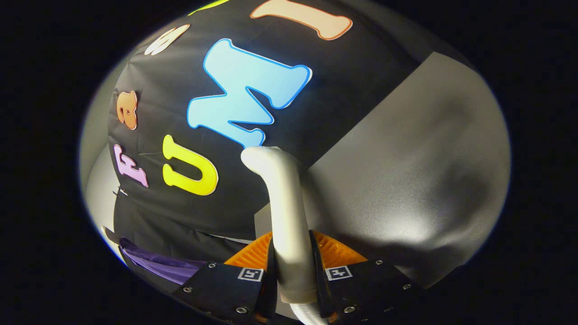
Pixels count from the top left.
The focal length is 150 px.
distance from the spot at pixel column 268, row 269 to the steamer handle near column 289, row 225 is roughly 46 millimeters
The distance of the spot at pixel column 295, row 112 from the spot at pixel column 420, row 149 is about 367 millimeters.
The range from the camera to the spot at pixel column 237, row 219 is 783 millimeters.
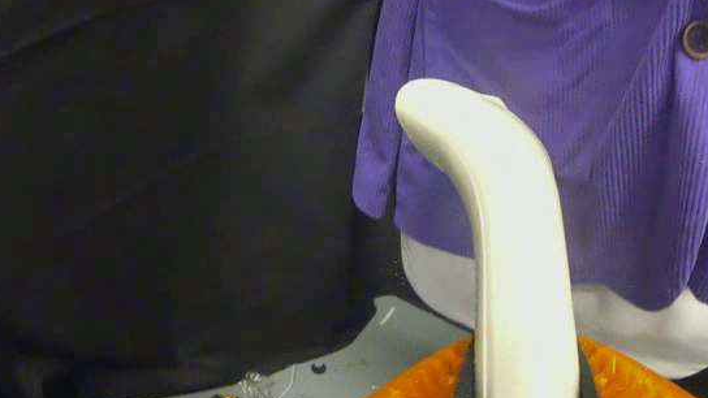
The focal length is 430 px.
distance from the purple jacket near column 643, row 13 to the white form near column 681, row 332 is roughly 239 millimeters
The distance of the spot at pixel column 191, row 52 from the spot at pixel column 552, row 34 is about 616 millimeters.
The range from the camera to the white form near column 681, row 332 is 212 millimeters.
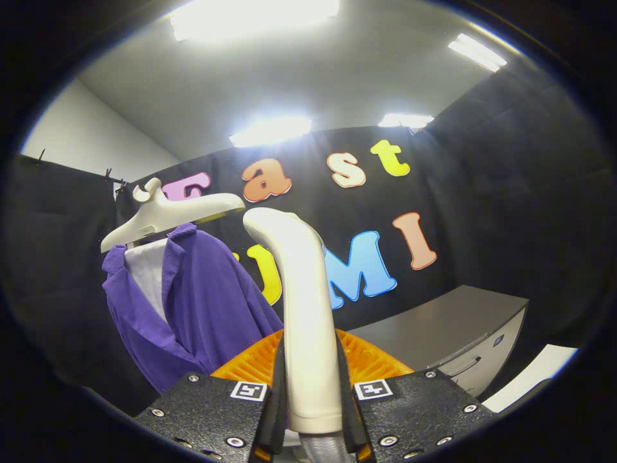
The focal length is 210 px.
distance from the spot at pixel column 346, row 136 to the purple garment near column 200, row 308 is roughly 1196 millimeters
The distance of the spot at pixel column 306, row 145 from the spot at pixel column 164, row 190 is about 803 millimeters.
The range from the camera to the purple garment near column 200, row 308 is 290 millimeters.
